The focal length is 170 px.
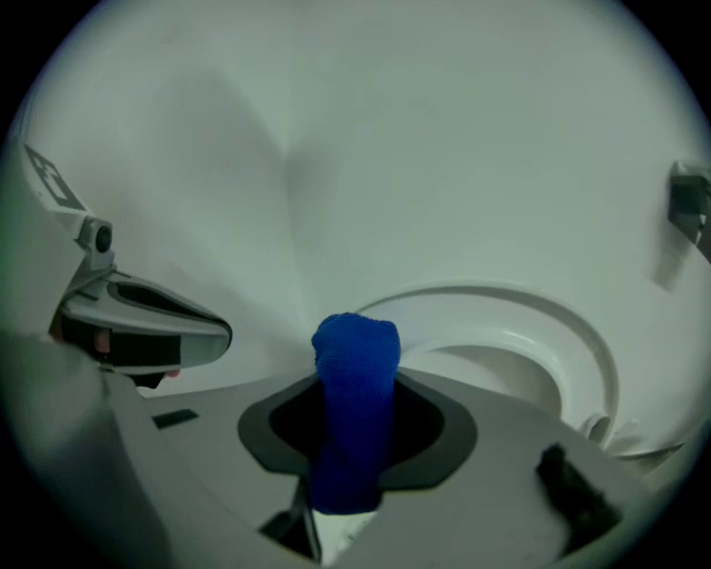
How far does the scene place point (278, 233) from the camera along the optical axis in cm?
54.5

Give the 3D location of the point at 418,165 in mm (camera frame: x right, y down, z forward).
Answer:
(125, -244, 295)

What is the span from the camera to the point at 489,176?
23.4 centimetres

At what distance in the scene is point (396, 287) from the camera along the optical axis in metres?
0.425

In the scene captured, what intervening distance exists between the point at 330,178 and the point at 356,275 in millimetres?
280

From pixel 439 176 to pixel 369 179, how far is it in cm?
15.9

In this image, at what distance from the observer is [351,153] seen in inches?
14.03

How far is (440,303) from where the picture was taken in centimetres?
11.5

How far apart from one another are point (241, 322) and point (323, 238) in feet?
1.300

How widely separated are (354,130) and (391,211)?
228mm

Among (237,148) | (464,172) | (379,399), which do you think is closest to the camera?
(379,399)

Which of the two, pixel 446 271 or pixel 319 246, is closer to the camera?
pixel 446 271

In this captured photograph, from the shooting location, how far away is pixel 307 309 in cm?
68.7

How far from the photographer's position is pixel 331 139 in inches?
14.38

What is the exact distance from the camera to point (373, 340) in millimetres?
78

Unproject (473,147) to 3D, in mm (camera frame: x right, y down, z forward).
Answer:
(218, -255, 227)

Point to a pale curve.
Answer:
(522, 317)

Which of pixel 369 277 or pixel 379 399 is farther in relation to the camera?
pixel 369 277
